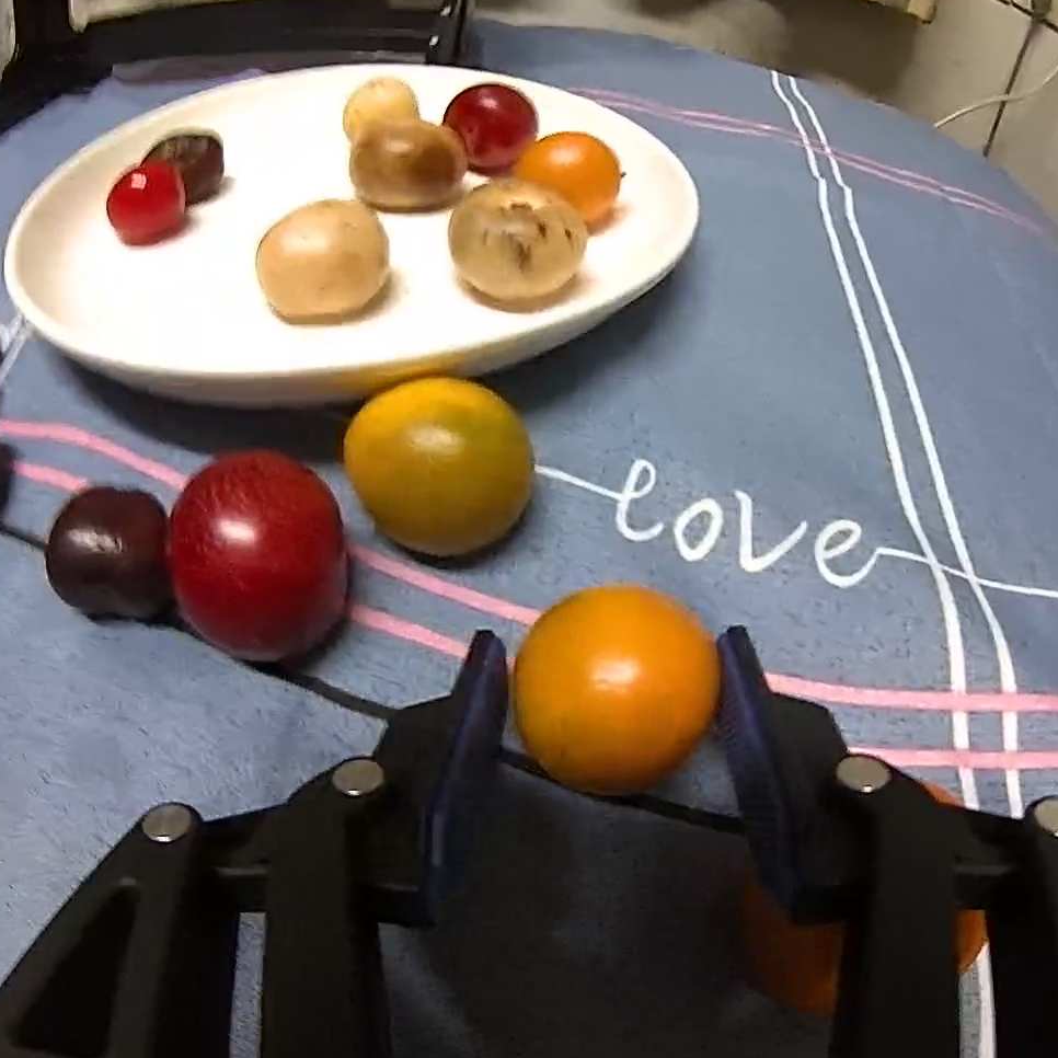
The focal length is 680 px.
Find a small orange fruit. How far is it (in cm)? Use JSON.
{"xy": [619, 670], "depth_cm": 10.3}
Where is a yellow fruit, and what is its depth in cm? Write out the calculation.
Location: (443, 468)
Opposite edges: (406, 383), (480, 549)
Size in the image = √((480 - 406)² + (549 - 383)²) = 182 px
Real size ≈ 3.8 cm
Depth = focal length · real size / size in the image = 680 · 3.8 / 182 = 14.2 cm
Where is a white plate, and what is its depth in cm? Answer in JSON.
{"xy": [174, 319], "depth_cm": 17.6}
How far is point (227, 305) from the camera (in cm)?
18.5
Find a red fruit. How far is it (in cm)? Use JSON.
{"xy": [253, 547], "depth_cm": 10.5}
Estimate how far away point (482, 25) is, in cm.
46.3
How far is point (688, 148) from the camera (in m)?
0.312
